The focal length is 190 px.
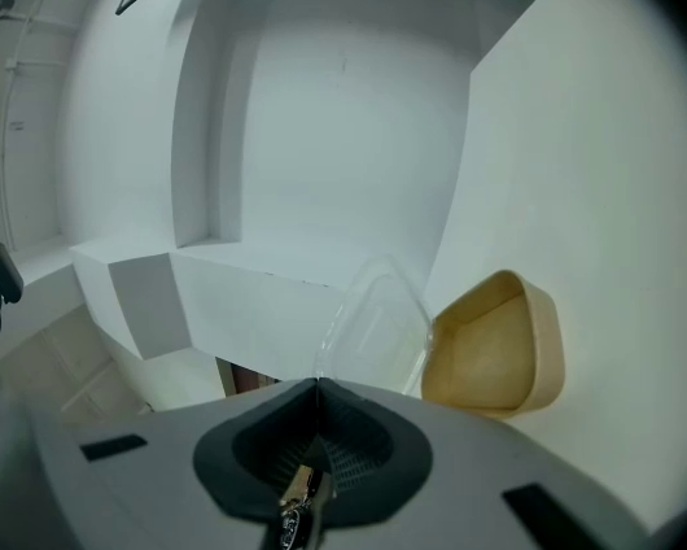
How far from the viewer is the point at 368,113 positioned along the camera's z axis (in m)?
0.454

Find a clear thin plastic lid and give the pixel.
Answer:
(377, 319)

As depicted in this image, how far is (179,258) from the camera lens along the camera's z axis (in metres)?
0.473

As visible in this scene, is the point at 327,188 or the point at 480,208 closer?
the point at 480,208

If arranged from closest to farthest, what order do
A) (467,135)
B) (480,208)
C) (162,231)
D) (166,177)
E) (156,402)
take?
(480,208)
(467,135)
(166,177)
(162,231)
(156,402)

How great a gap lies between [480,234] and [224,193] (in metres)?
0.713

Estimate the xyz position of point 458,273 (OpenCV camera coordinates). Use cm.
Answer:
(18.1, -0.4, 29.2)

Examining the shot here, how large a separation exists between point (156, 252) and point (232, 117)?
1.658 ft

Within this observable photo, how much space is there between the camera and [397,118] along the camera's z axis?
45.2cm

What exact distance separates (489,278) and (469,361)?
0.356ft

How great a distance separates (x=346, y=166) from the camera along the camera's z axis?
514mm

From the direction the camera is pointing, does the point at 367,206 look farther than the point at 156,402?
No

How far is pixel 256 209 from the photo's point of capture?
0.585 m

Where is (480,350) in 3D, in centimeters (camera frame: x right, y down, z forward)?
(15.5, 8.2, 19.1)

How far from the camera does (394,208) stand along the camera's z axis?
0.541 metres

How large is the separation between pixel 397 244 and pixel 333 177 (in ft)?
0.879

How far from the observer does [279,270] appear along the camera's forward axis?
18.58 inches

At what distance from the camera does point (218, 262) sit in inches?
18.15
